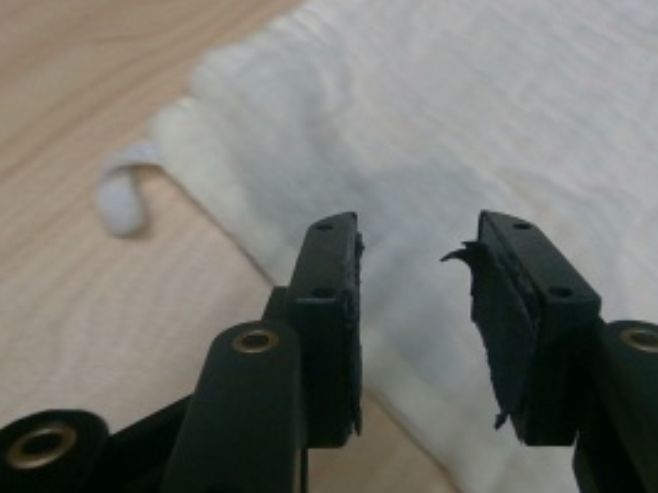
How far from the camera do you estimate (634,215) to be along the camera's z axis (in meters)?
0.148

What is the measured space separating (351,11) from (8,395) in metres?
0.150

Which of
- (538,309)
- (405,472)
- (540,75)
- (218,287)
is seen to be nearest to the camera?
(538,309)

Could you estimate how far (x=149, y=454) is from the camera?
66 mm

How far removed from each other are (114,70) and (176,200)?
51 mm

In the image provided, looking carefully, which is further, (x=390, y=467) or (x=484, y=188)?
(x=484, y=188)

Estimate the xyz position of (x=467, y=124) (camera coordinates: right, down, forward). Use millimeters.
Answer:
(43, -37, 162)

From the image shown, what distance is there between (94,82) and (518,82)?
0.433ft

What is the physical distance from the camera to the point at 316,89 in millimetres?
169

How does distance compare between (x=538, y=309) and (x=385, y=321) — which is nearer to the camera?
(x=538, y=309)

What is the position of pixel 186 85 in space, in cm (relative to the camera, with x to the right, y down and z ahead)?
(-4.4, -5.0, 17.2)

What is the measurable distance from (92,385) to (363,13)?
0.139 meters

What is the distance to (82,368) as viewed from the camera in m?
0.140

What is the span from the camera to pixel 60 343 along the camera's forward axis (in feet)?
0.469

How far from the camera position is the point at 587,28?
175mm

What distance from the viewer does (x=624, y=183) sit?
15.2 cm

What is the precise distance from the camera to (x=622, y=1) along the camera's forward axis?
0.179 metres

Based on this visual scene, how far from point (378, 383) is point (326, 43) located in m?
0.109

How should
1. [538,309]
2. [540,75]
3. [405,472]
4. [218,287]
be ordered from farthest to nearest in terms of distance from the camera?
[540,75] → [218,287] → [405,472] → [538,309]

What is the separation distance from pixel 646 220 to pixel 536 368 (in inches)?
3.80

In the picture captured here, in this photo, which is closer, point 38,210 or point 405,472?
point 405,472

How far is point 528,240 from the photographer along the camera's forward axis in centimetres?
9.4

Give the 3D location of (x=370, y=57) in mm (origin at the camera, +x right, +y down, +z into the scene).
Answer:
(14, -60, 173)
